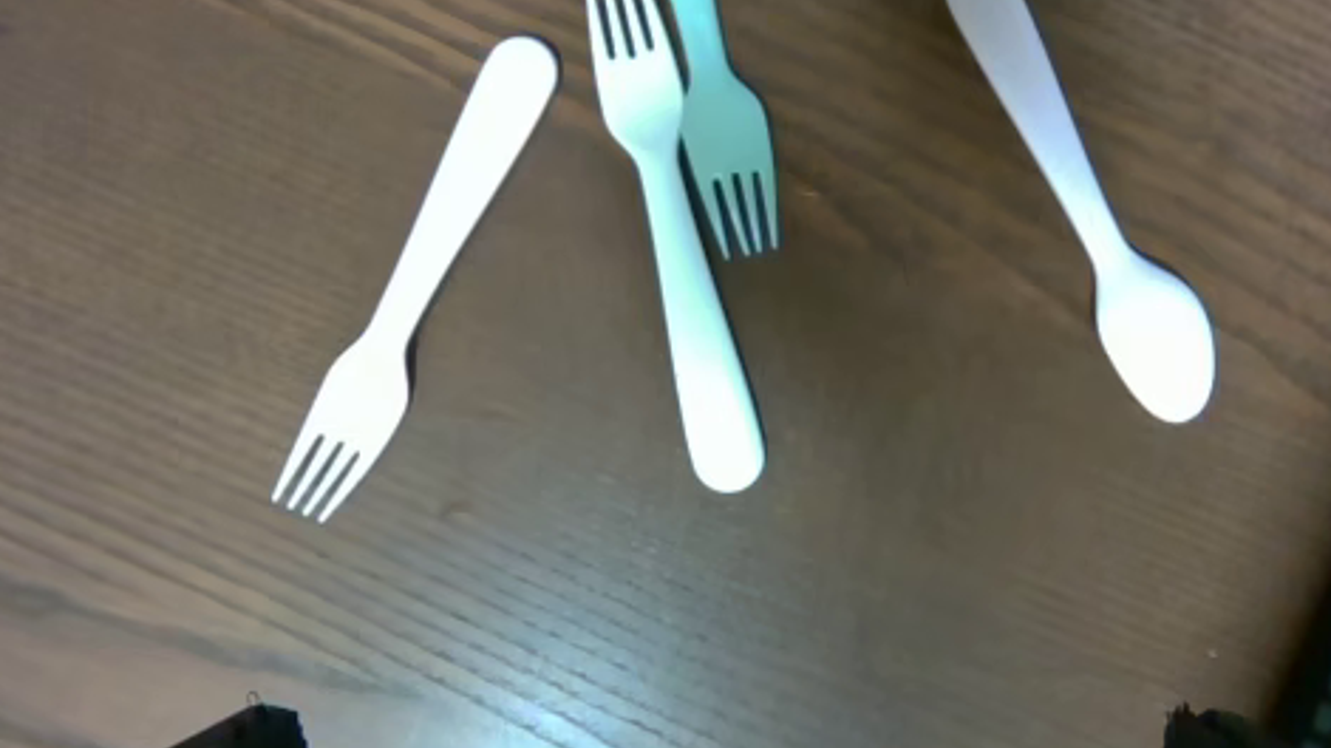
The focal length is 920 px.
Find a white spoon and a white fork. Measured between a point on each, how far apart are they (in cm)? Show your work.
White spoon: at (1154, 324), depth ~ 28.6 cm
White fork: at (355, 417), depth ~ 28.4 cm
Gap in the image plane ~ 25.0 cm
Depth gap = 28.6 - 28.4 = 0.2 cm
Distance = sqrt(gap in the image plane**2 + depth gap**2) = sqrt(25.0**2 + 0.2**2) = 25.0 cm
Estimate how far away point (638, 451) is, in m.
0.29
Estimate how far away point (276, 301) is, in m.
0.29
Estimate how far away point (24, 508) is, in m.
0.28
